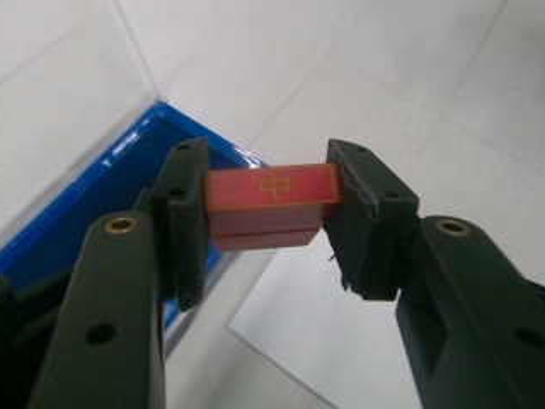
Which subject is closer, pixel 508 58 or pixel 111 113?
pixel 111 113

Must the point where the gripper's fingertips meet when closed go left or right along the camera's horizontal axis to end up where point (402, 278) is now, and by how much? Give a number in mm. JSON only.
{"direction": "right", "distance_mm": 34}

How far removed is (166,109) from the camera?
0.21 m

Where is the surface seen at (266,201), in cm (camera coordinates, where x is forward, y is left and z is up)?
(9.7, 0.2, 0.1)

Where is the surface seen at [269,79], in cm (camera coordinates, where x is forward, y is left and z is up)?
(25.3, 0.2, 8.6)

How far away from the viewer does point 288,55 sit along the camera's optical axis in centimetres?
26.7

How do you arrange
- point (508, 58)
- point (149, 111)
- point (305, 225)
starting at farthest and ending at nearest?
1. point (508, 58)
2. point (149, 111)
3. point (305, 225)

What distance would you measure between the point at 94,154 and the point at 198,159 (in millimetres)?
136

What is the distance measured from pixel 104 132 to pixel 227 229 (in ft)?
0.48

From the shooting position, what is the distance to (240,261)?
0.19 meters

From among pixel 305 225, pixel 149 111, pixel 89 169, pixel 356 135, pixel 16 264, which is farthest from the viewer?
pixel 356 135

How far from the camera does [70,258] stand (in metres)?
0.16

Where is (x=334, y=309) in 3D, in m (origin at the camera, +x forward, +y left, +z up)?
(0.188, -0.031, -0.052)

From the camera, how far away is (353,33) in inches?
11.46

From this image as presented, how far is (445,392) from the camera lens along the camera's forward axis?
0.07 meters

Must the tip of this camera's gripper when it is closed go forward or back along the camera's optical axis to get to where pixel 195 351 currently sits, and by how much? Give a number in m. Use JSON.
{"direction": "forward", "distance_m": 0.060}

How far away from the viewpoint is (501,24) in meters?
0.33

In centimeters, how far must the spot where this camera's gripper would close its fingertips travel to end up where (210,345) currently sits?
9.7

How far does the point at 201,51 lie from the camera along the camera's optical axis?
10.03 inches

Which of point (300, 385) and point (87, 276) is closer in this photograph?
point (87, 276)

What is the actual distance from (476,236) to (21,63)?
0.874 feet

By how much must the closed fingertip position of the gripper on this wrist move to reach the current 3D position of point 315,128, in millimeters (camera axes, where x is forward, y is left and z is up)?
(133, -32, 44)

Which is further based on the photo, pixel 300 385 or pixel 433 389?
pixel 300 385

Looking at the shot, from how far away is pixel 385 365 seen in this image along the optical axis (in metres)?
0.18

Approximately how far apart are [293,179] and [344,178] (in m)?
0.01

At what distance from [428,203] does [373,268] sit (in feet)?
0.52

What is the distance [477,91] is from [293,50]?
0.456 feet
